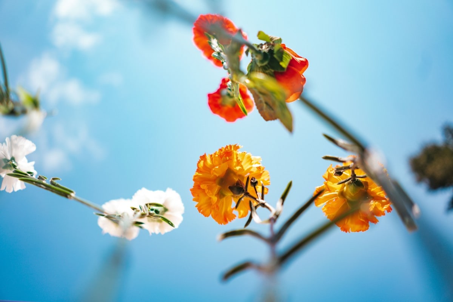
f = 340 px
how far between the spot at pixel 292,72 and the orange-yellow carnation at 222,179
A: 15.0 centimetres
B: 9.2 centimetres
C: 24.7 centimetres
B
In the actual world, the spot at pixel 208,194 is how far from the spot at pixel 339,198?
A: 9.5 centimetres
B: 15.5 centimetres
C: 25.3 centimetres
A
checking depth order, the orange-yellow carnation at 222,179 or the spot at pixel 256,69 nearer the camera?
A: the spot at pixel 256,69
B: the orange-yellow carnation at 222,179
A
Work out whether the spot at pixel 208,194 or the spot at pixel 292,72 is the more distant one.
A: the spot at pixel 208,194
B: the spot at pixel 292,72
A
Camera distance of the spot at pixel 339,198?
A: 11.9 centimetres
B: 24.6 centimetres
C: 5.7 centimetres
B
